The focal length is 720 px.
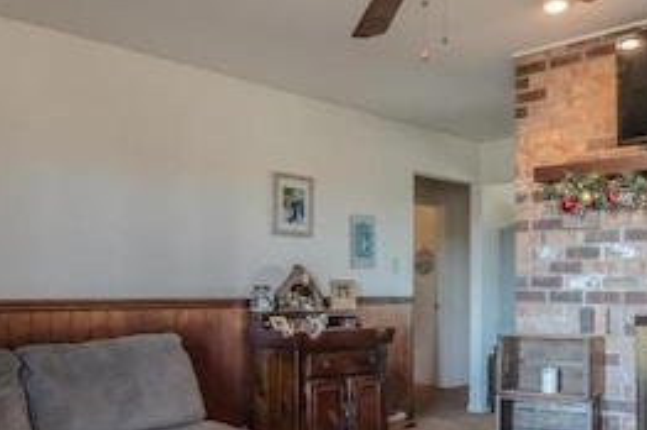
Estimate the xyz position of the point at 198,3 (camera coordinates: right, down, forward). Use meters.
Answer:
(-0.54, -0.93, 3.41)

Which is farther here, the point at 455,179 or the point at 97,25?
the point at 455,179

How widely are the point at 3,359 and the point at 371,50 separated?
237 centimetres

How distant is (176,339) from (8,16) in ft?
5.71

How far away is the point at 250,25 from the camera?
12.0 feet

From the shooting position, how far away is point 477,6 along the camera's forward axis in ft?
10.9

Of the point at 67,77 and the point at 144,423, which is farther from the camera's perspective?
the point at 67,77

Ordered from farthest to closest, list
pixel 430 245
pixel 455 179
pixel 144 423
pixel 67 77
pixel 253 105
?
1. pixel 430 245
2. pixel 455 179
3. pixel 253 105
4. pixel 67 77
5. pixel 144 423

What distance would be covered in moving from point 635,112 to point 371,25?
5.39 ft

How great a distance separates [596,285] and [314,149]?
2220 mm

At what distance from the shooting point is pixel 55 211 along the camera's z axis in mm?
3818

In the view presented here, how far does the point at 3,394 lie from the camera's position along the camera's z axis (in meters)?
3.03

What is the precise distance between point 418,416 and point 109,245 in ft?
9.87

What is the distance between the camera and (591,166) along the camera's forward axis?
3.45 meters

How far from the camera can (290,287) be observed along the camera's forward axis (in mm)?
4644

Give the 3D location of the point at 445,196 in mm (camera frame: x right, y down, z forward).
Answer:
(1255, -171, 7246)

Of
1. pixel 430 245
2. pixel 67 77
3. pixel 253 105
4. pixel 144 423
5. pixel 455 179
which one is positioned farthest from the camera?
pixel 430 245

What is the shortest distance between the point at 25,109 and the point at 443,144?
337cm

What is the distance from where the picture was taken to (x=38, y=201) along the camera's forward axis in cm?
376

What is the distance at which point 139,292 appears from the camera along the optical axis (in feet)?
13.4

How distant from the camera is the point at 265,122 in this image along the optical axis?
4766 mm

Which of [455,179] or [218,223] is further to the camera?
[455,179]

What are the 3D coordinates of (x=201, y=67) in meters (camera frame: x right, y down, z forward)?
(-0.70, -0.84, 4.42)
